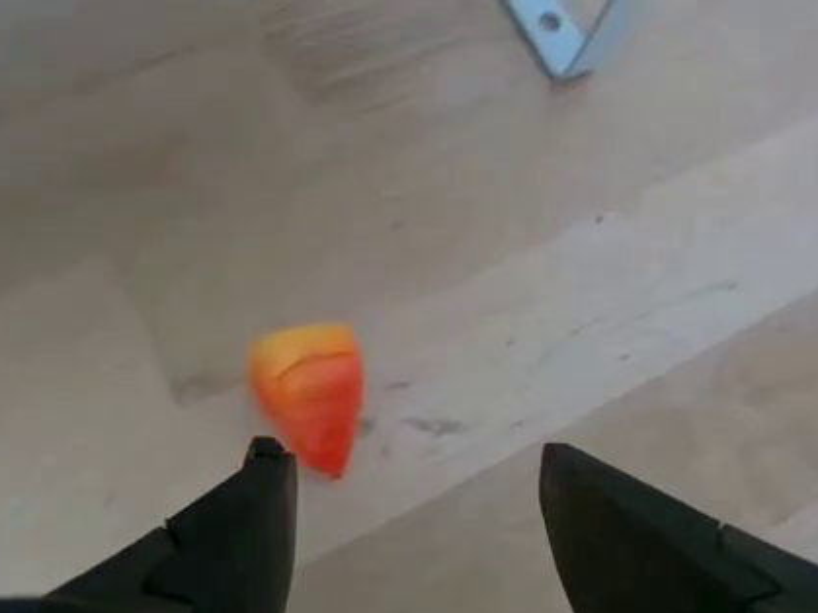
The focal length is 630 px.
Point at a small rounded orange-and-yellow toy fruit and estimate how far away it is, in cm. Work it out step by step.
Pixel: (307, 379)
Opposite edges: (307, 326), (307, 463)
Size in pixels = 463 - 326 = 137 px
Actual size ≈ 3.0 cm
Depth = focal length × actual size / size in pixels = 630 × 3.0 / 137 = 13.8 cm
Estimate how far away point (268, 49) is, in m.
0.180
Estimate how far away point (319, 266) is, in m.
0.166
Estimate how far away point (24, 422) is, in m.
0.151
